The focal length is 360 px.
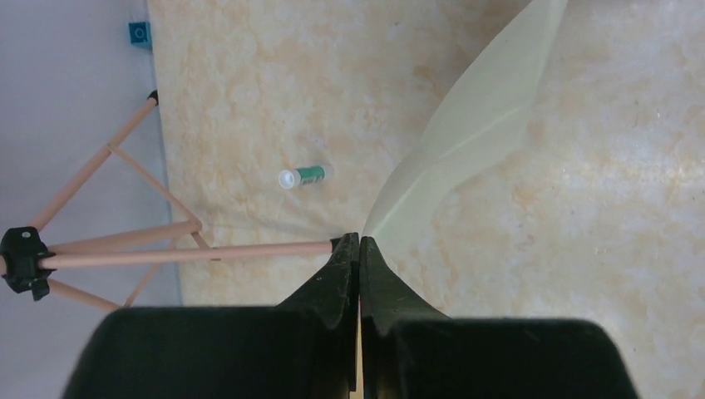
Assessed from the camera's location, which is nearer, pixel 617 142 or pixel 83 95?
pixel 617 142

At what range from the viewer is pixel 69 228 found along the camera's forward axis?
494 mm

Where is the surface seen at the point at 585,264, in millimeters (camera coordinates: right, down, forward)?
(211, 60, 330)

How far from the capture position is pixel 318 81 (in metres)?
0.425

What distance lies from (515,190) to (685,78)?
15.2 centimetres

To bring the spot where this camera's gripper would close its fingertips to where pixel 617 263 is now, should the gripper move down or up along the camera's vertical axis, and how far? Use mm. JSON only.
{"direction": "down", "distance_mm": 38}

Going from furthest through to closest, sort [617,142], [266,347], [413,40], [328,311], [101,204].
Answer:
1. [101,204]
2. [413,40]
3. [617,142]
4. [328,311]
5. [266,347]

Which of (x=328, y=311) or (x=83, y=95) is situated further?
(x=83, y=95)

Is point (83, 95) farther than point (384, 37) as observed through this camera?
Yes

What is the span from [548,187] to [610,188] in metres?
0.049

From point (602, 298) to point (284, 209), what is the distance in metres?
0.365

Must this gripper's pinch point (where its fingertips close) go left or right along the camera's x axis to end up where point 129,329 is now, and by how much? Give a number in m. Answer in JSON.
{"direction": "left", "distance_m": 0.021}

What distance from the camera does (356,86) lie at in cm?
40.5

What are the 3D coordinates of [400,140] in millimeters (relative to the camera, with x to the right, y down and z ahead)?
(46, -65, 392)

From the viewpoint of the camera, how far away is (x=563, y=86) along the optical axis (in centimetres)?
31.6

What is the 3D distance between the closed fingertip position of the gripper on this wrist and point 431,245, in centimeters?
26.0

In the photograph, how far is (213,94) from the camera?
50.5 centimetres

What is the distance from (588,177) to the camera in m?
0.318

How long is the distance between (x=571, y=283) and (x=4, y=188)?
648mm

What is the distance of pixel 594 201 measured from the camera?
0.319m

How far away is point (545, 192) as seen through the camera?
1.101 ft

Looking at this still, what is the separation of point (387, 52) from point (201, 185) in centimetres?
34.3

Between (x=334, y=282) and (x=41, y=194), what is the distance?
1.817 ft

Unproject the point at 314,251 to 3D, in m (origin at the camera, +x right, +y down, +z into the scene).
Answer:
(-0.051, 0.060, 0.419)

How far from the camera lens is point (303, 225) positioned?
0.470 meters

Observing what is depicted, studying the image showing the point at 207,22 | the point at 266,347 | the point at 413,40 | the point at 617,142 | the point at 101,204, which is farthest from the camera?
the point at 101,204

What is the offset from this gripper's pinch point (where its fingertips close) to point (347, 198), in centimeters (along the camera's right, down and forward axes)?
(-1.4, -2.1, 28.4)
